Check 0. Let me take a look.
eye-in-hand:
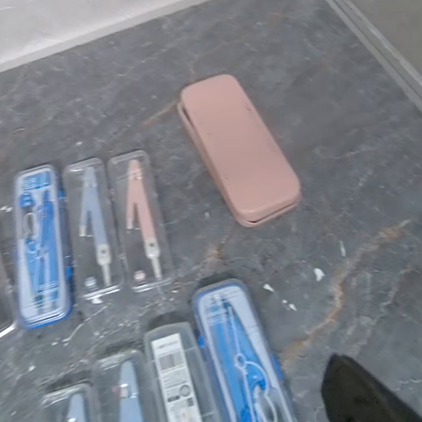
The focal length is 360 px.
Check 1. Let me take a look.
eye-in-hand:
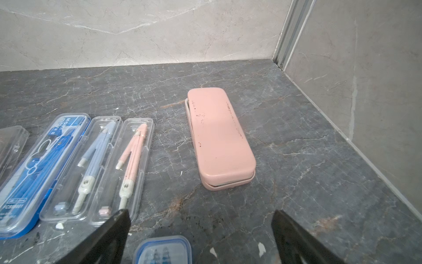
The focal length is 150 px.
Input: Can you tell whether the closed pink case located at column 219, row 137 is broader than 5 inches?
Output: no
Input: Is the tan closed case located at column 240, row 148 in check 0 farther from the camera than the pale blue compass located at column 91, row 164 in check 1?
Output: yes
